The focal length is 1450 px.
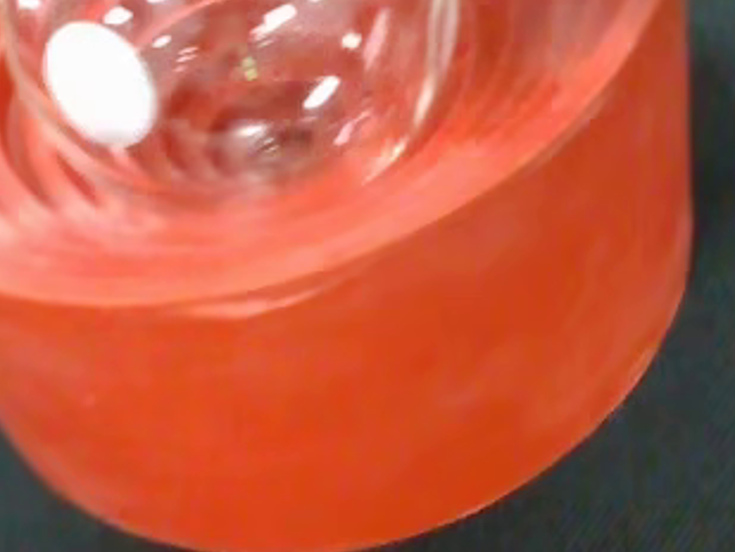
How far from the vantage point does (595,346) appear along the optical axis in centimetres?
14.9

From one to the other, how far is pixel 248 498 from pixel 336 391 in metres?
0.02

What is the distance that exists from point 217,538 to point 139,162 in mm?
42

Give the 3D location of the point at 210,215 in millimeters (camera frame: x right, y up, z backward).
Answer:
(-16, 6, -143)

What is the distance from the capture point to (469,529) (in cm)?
15.8

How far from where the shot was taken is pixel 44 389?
139 mm

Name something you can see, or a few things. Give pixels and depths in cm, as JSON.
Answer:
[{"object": "bulb", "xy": [229, 1], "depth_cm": 14.4}]

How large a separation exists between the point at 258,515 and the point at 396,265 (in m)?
0.04

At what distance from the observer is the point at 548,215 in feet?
0.43

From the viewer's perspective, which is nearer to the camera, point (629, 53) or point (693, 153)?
point (629, 53)

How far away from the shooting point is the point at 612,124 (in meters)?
0.13

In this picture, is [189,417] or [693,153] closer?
[189,417]

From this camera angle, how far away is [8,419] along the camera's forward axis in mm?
157

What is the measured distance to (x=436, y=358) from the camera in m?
0.14

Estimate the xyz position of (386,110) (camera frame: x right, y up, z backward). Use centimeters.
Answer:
(0.2, 1.6, -14.5)

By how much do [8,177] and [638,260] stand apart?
65mm

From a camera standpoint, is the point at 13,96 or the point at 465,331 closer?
the point at 465,331

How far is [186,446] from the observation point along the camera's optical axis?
14.0 centimetres
